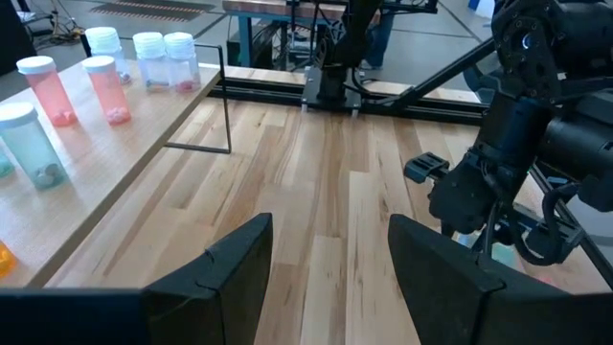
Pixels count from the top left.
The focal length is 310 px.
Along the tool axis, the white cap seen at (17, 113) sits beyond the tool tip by 4.5 in.
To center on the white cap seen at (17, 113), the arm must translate left.
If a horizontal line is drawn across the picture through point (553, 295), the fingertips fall above it.
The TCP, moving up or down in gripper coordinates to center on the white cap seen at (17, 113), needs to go 0.9 in up.
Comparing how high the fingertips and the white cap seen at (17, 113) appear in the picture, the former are lower.
